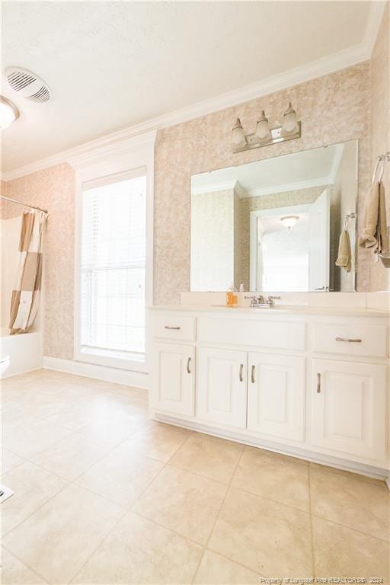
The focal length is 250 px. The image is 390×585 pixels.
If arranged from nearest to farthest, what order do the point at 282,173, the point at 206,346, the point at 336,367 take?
1. the point at 336,367
2. the point at 206,346
3. the point at 282,173

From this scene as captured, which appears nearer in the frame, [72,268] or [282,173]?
[282,173]

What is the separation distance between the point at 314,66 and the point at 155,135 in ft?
4.56

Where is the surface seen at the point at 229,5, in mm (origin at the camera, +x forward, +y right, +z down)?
(1474, 201, -1667)

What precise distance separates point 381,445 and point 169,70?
107 inches

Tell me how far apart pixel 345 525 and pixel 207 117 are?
281cm

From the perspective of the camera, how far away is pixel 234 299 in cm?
204

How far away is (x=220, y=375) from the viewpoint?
5.25 feet

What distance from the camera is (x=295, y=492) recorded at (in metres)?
1.21

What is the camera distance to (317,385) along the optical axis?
1356 millimetres

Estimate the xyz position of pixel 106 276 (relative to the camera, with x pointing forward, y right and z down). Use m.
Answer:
(2.80, -0.98, -0.18)

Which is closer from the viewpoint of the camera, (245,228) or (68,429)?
(68,429)

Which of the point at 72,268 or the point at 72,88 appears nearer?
the point at 72,88

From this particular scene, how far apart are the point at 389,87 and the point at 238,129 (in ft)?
3.20

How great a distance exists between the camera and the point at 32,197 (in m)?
3.40

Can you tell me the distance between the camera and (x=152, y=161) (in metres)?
2.46

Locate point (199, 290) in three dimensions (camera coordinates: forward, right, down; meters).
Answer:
(2.23, 0.04, -0.02)

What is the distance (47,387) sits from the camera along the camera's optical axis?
253 cm

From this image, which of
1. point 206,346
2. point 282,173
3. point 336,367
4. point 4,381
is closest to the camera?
point 336,367

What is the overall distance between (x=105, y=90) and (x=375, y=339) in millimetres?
2634

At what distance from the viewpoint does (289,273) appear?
1.94 metres

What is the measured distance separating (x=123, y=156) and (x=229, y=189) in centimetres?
127

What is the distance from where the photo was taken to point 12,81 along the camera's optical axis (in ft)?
6.47
